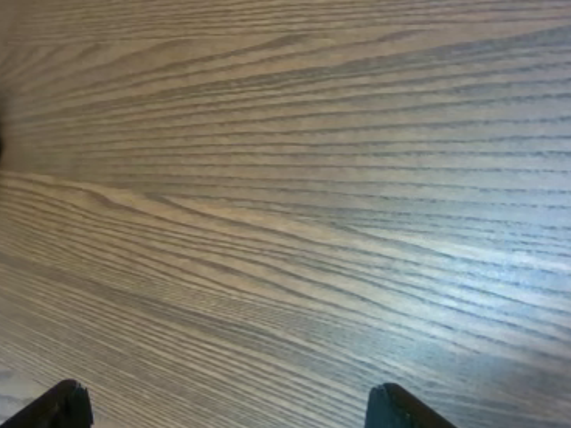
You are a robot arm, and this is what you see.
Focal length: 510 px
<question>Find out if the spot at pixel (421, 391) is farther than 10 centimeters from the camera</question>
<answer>Yes.</answer>
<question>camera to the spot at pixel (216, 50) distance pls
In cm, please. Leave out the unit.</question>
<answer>36.3</answer>
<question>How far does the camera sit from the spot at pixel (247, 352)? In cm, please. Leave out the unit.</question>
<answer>31.0</answer>
